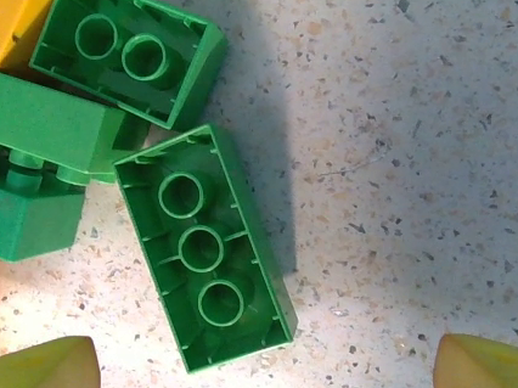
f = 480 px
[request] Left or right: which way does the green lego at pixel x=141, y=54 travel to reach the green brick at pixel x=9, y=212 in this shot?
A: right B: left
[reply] B: left
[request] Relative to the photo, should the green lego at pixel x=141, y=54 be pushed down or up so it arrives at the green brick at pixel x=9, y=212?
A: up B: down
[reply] B: down
